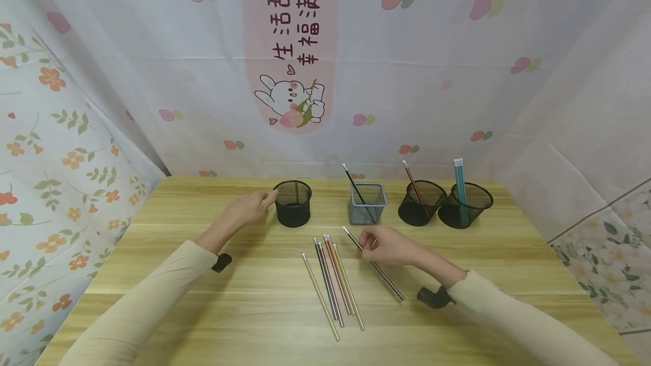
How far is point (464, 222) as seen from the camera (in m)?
0.591

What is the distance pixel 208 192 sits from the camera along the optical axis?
64.6 cm

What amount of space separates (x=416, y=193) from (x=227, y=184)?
19.76 inches

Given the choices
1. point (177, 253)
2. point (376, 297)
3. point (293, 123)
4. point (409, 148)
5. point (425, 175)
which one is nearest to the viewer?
point (177, 253)

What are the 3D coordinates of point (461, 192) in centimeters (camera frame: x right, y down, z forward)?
(33.7, 2.4, 57.4)

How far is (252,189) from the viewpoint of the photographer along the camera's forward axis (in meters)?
0.660

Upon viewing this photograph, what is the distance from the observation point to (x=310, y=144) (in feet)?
2.005

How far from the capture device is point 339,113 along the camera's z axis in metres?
0.539

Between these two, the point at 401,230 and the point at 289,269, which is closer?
the point at 289,269

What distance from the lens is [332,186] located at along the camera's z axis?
2.255 ft

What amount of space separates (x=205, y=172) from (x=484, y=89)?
28.32 inches

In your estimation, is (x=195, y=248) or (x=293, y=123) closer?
(x=195, y=248)

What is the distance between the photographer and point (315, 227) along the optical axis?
0.585 m

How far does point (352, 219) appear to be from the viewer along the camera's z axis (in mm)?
600

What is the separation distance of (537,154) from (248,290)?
78.2cm

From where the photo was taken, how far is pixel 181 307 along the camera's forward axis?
17.32 inches

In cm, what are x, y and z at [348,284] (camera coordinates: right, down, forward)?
(5.5, 22.8, 48.6)

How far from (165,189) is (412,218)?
0.660 metres

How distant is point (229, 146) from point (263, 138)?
3.65 inches

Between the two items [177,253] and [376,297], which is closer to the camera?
[177,253]

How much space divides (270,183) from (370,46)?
439 mm

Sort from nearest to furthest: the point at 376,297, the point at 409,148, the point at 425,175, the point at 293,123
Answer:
the point at 376,297, the point at 293,123, the point at 409,148, the point at 425,175

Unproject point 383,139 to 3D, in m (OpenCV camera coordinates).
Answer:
(0.154, -0.123, 0.599)
